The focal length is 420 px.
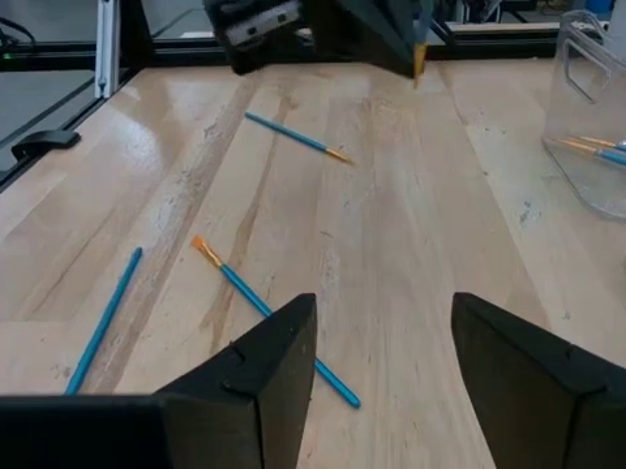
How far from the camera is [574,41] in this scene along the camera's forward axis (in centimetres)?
30.6

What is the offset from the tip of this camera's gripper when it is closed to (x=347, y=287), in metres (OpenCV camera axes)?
(0.004, 0.014, 0.158)

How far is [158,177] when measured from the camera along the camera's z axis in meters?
0.39

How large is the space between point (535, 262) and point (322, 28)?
204 mm

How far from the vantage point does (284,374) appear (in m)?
0.07

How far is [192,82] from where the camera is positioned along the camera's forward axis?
573 millimetres

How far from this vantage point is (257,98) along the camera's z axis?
0.52m

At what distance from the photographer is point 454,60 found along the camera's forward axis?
57.9 cm

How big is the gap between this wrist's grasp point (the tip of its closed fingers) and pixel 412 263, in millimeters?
176

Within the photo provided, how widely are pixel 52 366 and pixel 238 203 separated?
16.7 cm

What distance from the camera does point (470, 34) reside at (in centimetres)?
61.2

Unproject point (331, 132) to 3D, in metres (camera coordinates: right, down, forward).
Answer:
(0.020, -0.106, 0.436)

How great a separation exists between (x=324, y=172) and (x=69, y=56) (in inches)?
19.53

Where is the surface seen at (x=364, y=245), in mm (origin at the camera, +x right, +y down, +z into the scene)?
(37, 8, 295)

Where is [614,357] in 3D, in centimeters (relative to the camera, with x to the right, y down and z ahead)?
(16.0, 6.5, 20.9)

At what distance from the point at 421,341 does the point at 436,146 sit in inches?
8.99

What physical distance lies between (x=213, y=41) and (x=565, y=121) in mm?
526

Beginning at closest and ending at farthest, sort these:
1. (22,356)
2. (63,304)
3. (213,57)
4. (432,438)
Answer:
(432,438) → (22,356) → (63,304) → (213,57)

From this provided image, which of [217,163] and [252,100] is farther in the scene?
[252,100]

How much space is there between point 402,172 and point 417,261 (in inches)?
4.47

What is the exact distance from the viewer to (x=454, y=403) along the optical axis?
0.20m

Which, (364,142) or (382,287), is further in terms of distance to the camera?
(364,142)

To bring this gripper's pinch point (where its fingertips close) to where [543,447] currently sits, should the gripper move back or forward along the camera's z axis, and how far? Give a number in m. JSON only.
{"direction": "back", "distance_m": 0.044}

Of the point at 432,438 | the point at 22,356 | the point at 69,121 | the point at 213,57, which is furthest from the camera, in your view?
the point at 213,57

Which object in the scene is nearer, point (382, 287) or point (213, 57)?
point (382, 287)

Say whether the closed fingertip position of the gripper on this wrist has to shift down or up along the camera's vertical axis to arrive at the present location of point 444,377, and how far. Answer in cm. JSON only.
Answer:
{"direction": "down", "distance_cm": 5.4}

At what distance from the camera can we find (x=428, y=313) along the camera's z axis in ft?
0.80
